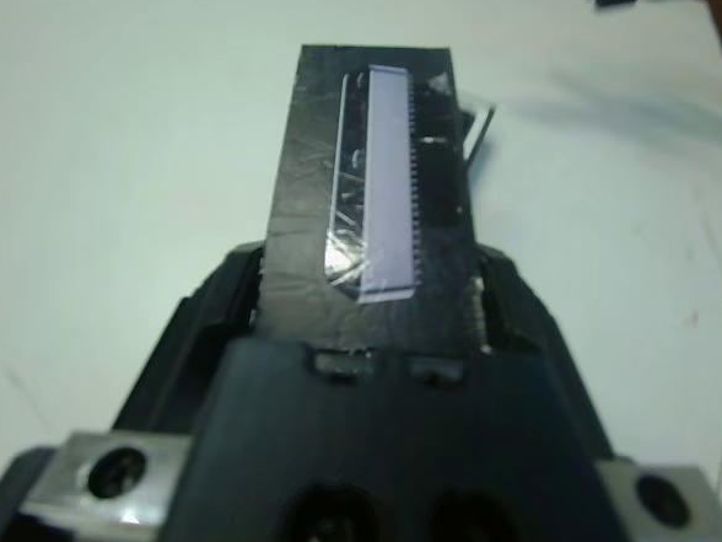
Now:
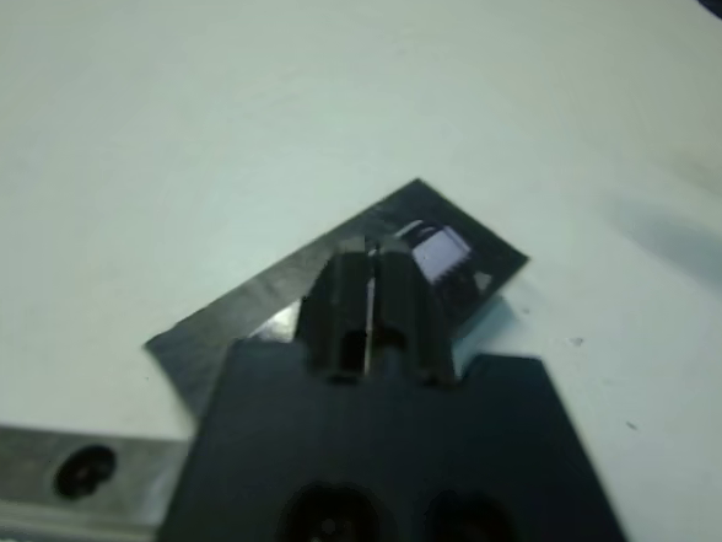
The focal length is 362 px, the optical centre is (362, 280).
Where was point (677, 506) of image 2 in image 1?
[579, 202]
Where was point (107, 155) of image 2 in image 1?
[242, 141]
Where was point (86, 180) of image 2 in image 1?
[243, 155]
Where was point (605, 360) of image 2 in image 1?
[531, 165]
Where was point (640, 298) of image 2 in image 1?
[534, 139]
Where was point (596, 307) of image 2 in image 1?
[519, 148]
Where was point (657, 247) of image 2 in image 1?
[532, 119]
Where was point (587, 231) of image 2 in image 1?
[500, 119]
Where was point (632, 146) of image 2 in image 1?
[501, 77]
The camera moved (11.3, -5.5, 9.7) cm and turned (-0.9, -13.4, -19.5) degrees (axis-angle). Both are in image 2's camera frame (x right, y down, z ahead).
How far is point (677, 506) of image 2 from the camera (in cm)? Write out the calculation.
Same point in image 1: (579, 202)
Lens distortion: too large to triangulate
Estimated depth: about 9.3 cm
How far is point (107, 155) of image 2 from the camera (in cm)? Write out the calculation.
Same point in image 1: (242, 141)
Lens distortion: small
With the camera's turn undone = (242, 141) rotated by (0.9, 13.4, 19.5) degrees = (381, 122)
Disparity in x = 381 - 107 = 274 px
Pixels from centre = 381 - 362 = 19 px
Depth = (focal length * move right - pixels from centre * move ahead) / disparity = (362 * 11.3 - 19 * 9.7) / 274 = (4090.6 - 184.3) / 274 = 3906.3 / 274 = 14.3 cm
